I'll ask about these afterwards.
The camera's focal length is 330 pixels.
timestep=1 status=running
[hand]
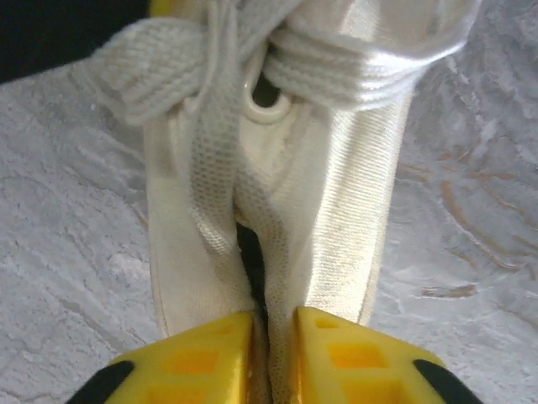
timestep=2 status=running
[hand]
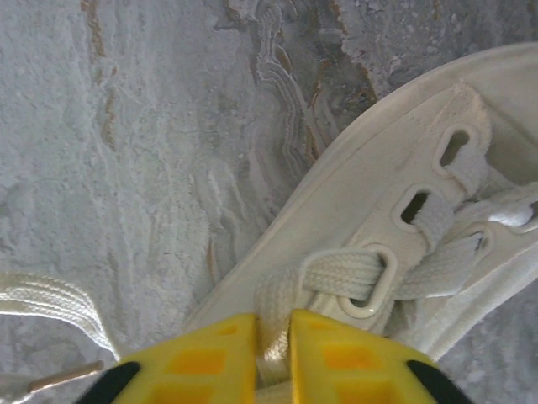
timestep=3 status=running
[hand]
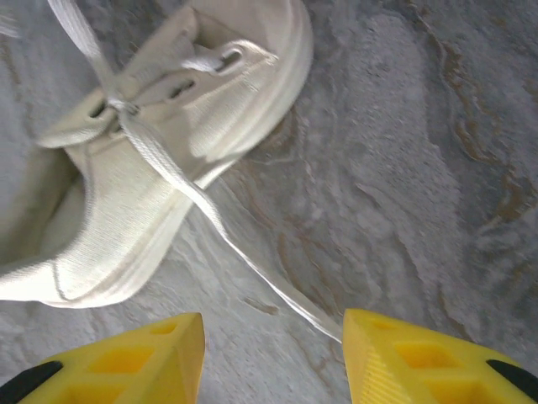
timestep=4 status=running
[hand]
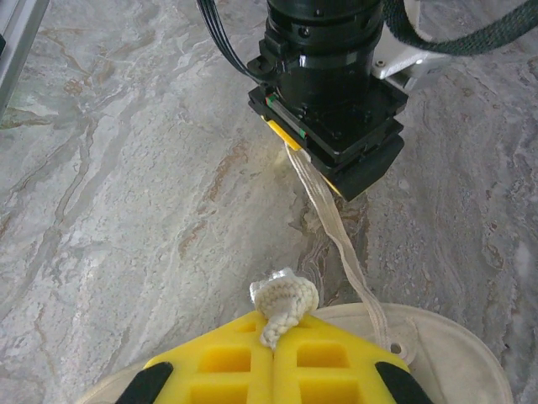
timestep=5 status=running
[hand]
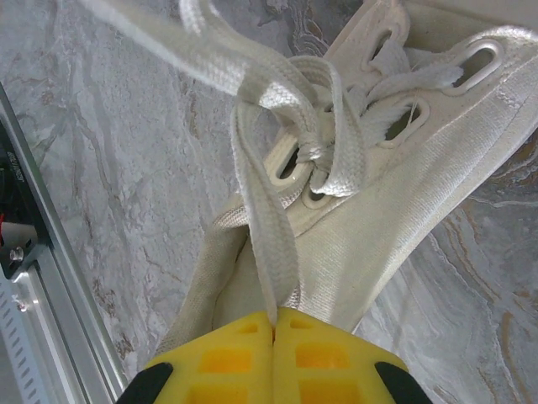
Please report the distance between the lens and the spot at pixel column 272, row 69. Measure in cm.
10.5 centimetres
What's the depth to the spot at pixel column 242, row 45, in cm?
10.3 centimetres
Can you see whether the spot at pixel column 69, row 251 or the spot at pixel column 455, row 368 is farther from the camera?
the spot at pixel column 69, row 251
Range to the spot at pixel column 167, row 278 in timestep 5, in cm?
24.4 centimetres
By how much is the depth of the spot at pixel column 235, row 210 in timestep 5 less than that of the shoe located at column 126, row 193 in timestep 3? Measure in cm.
5.2 centimetres
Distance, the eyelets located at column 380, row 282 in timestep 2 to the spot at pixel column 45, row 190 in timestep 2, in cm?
19.0 centimetres
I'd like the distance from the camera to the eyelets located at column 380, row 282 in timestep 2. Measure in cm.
9.7 centimetres
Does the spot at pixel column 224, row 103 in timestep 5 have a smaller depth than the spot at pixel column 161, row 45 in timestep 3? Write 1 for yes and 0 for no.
0
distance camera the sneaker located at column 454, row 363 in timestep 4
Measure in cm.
18.2 centimetres
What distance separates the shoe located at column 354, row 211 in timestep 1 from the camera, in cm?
11.1 centimetres
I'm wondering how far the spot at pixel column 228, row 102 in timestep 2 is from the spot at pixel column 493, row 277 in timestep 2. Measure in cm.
14.6 centimetres
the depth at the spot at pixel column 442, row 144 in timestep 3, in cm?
21.5 centimetres
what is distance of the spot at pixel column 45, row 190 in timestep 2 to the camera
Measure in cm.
18.9 centimetres
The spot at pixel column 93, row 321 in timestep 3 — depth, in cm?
23.4 centimetres
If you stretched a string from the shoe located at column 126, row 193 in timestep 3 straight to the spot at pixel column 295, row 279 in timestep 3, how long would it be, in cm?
11.7 centimetres
